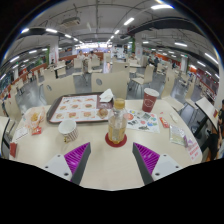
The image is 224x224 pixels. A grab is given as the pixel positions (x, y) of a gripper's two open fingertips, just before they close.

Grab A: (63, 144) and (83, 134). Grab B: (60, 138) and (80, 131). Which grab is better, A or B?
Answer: B

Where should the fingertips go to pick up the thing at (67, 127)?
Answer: [[60, 135], [78, 127]]

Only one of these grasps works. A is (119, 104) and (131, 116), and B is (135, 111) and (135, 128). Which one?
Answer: A

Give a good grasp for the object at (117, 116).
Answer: [[111, 107], [128, 109]]

